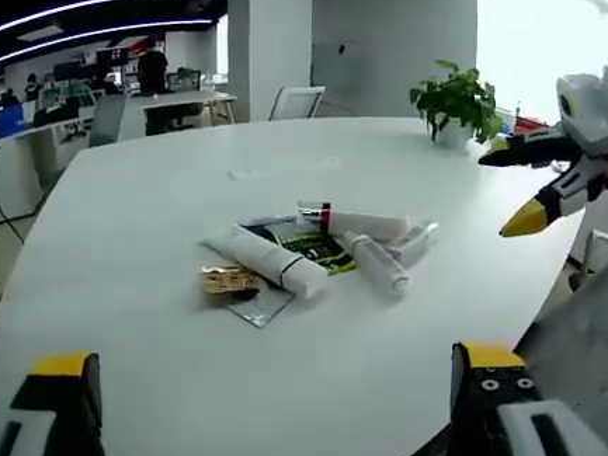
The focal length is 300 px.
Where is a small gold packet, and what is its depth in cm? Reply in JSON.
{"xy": [219, 278], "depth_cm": 33.1}
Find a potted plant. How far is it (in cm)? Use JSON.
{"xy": [457, 105], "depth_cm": 86.8}
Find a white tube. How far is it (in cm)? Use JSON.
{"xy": [288, 270], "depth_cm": 31.7}
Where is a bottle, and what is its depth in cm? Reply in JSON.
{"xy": [388, 274], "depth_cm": 31.6}
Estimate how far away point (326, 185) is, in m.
0.60
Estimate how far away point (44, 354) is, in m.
0.21
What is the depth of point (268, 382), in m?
0.22
